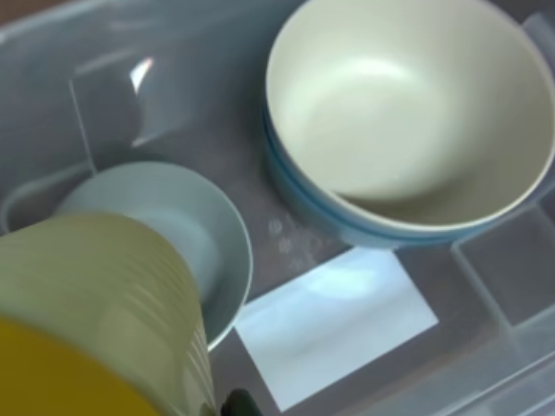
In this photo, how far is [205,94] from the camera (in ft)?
1.234

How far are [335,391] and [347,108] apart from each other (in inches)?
7.55

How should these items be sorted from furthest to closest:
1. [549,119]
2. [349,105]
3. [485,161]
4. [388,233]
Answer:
[349,105] > [485,161] > [549,119] > [388,233]

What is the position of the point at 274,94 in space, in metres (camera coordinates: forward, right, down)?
(0.299, -0.003, -0.065)

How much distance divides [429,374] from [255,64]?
244 millimetres

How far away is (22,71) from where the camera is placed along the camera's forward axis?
0.261 meters

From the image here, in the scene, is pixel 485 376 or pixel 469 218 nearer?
pixel 469 218

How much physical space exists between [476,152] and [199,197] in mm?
180

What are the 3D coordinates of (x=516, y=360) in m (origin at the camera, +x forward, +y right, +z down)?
(0.354, 0.156, 0.101)

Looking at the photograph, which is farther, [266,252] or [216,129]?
[216,129]

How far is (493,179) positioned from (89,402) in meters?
0.272

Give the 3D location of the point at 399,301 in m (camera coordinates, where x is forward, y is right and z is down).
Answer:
(0.355, 0.080, 0.063)

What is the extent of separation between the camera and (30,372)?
13.3 cm

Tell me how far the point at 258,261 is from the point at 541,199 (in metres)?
0.210

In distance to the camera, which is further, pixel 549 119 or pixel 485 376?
pixel 485 376

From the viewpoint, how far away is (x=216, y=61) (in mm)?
352

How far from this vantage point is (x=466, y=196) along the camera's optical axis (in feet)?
1.089

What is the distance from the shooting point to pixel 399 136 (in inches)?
14.51

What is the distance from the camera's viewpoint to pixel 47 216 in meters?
0.343

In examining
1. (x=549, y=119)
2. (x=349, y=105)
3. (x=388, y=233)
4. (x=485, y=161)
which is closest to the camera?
(x=388, y=233)

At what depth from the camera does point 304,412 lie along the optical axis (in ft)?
1.049

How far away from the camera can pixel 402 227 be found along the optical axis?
0.897ft

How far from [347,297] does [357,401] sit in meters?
0.066
